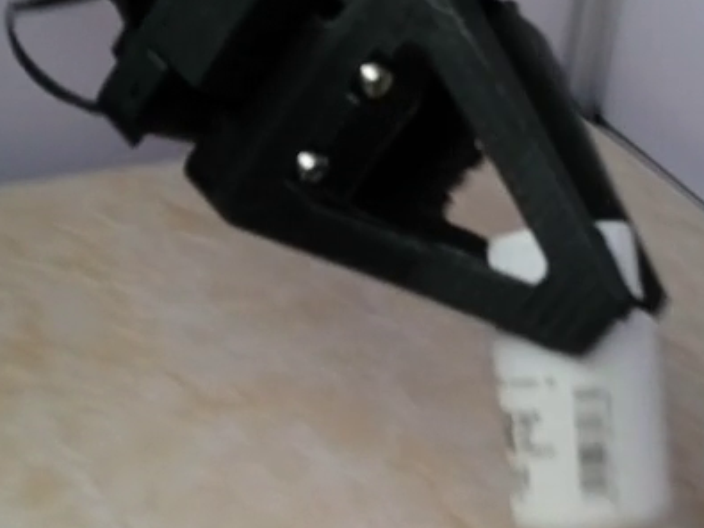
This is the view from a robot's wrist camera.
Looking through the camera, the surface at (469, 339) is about 55.9 centimeters away.
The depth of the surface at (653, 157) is 83.7 centimeters.
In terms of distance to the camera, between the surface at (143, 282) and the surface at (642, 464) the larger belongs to the surface at (143, 282).
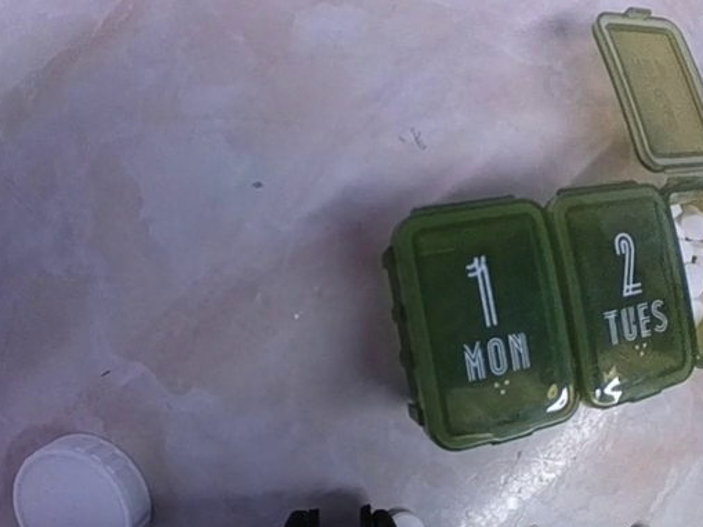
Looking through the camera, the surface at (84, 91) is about 10.5 centimeters away.
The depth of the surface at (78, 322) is 9.6 centimeters.
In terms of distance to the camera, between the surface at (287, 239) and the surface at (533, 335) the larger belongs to the surface at (287, 239).
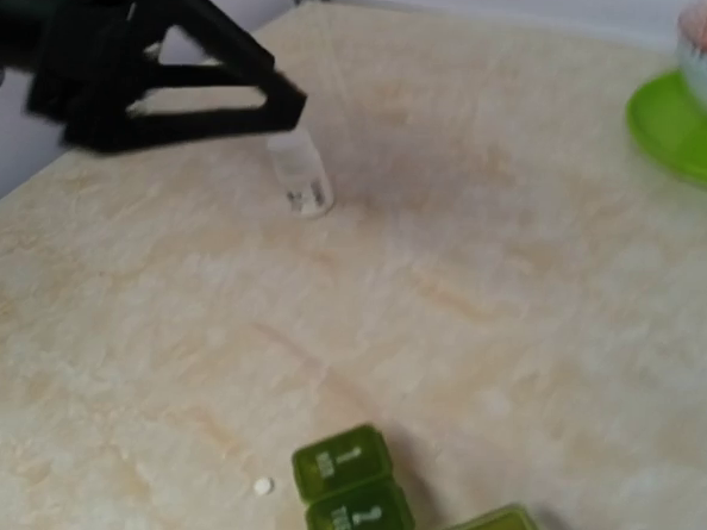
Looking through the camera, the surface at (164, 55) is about 71.5 centimeters away.
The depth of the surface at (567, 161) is 39.8 centimeters.
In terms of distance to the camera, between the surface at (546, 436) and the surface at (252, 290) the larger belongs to the surface at (252, 290).
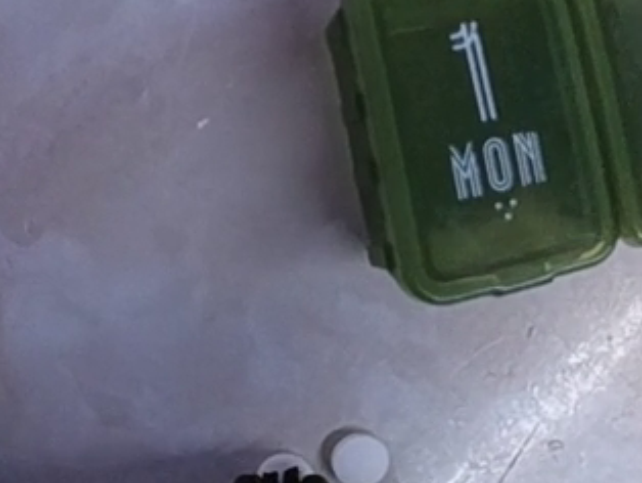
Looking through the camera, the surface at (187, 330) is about 10.0 centimeters away.
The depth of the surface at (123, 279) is 9.8 centimeters.
